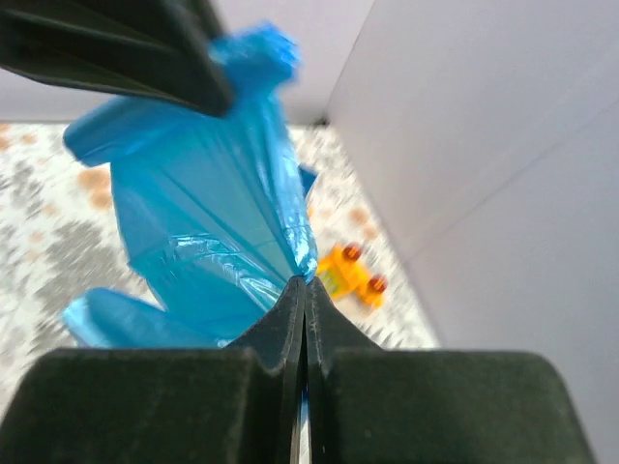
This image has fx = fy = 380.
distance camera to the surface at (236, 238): 16.8 centimeters.
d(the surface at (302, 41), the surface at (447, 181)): 37.4 centimeters.
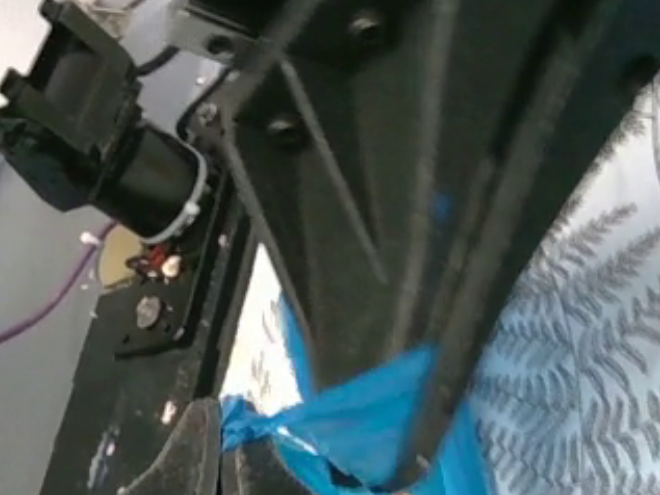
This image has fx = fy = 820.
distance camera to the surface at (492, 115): 13.4 centimeters.
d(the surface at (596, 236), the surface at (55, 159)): 26.4 centimeters.
